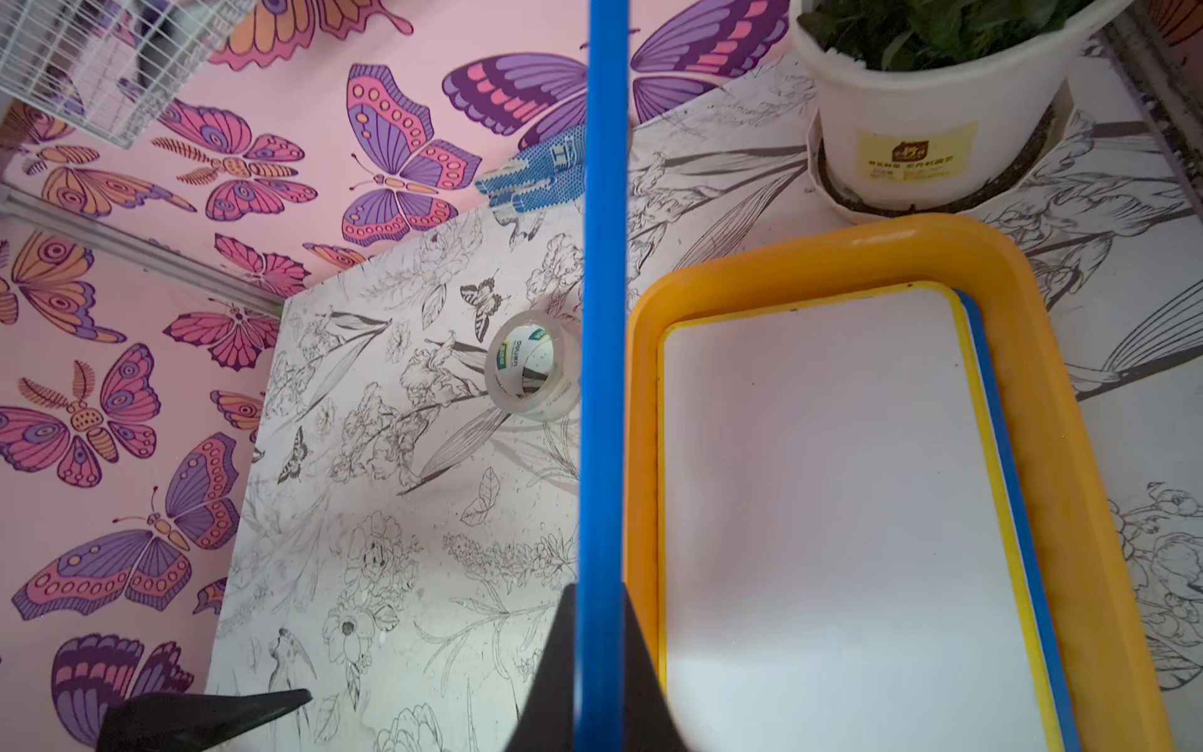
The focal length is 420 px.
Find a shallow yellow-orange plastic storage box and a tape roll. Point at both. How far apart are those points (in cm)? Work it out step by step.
Shallow yellow-orange plastic storage box: pixel (942, 249), depth ~ 27.2 cm
Tape roll: pixel (532, 364), depth ~ 48.7 cm
Difference across the image ~ 30.1 cm
Depth difference = 48.7 - 27.2 = 21.5 cm
Total distance = sqrt(difference across the image**2 + depth difference**2) = sqrt(30.1**2 + 21.5**2) = 37.0 cm
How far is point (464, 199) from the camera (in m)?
0.625
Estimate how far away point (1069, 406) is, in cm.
21.5
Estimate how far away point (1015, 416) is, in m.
0.253
